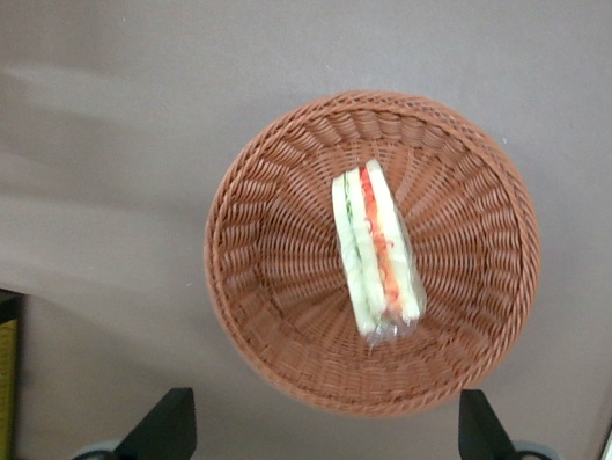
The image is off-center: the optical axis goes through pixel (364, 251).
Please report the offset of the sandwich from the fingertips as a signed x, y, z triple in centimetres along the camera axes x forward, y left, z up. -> (17.9, -2.4, 4.8)
